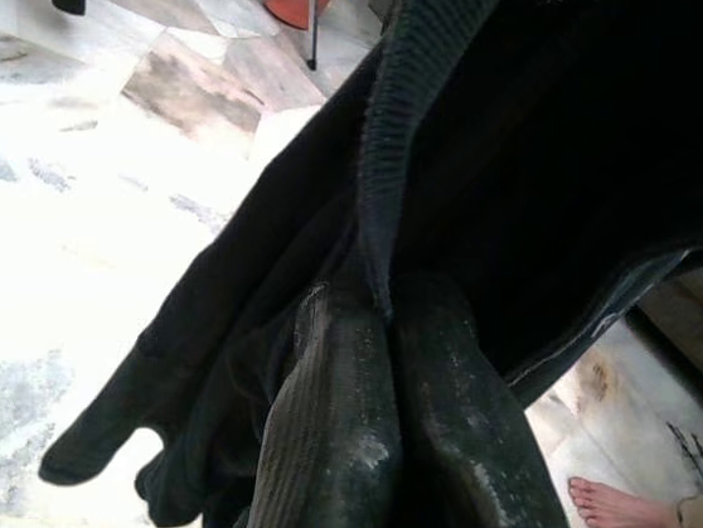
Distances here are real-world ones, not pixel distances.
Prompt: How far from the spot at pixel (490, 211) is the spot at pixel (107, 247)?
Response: The direct distance between the spot at pixel (107, 247) and the spot at pixel (490, 211) works out to 82.8 centimetres.

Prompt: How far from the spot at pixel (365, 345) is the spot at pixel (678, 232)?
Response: The direct distance between the spot at pixel (678, 232) and the spot at pixel (365, 345) works out to 5.3 centimetres.

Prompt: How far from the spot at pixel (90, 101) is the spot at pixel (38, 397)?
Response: The direct distance between the spot at pixel (38, 397) and the spot at pixel (90, 101) works out to 59.8 centimetres.

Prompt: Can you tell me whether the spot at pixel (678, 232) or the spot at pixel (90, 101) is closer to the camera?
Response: The spot at pixel (678, 232) and the spot at pixel (90, 101) differ in depth, and the closer of them is the spot at pixel (678, 232).

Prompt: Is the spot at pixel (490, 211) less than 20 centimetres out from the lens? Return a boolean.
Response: True

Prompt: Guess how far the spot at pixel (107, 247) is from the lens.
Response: Looking through the camera, the spot at pixel (107, 247) is about 81.4 centimetres away.

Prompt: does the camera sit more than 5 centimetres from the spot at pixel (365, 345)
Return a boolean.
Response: True

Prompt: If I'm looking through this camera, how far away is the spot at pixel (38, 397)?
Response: The spot at pixel (38, 397) is at a depth of 64.4 centimetres.

